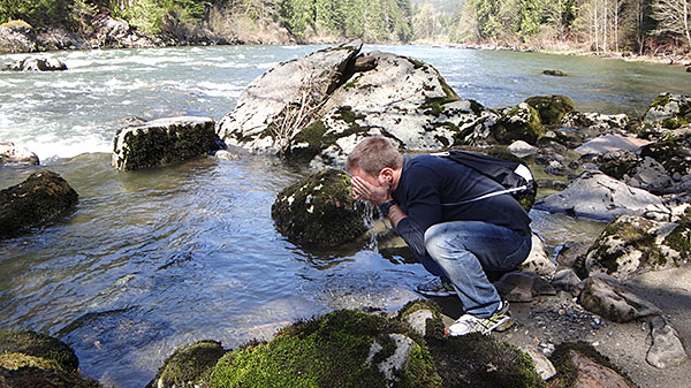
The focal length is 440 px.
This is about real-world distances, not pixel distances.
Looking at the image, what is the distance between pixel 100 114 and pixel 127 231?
8.95m

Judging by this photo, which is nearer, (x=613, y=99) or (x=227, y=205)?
(x=227, y=205)

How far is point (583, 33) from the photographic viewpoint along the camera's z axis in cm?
5572

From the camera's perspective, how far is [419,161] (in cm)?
314

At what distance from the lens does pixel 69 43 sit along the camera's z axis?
41.3m

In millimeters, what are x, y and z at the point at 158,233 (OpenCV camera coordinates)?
(-2390, 500, 5598)

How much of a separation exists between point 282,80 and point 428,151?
4.56m

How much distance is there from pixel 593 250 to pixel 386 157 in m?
2.51

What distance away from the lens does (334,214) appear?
5340 millimetres

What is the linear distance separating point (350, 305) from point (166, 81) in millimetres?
18021

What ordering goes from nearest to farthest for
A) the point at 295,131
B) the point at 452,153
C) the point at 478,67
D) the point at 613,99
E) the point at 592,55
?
the point at 452,153
the point at 295,131
the point at 613,99
the point at 478,67
the point at 592,55

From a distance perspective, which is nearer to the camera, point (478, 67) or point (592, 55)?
point (478, 67)

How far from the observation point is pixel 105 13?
163 ft

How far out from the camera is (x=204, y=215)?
6.19 metres

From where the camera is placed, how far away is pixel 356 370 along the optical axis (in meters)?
2.10

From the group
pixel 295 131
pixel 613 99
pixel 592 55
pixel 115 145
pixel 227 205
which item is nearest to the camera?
pixel 227 205

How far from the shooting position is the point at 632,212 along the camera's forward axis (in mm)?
5930

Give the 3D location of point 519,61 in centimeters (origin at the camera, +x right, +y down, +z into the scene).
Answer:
(1529, -1161, 3841)

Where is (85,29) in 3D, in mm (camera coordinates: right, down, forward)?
(-26923, -17073, 45438)

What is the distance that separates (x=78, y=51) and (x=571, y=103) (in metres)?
40.2

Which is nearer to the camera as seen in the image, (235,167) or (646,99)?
(235,167)

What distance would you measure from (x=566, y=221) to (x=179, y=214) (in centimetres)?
533

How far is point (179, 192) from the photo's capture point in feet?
23.4
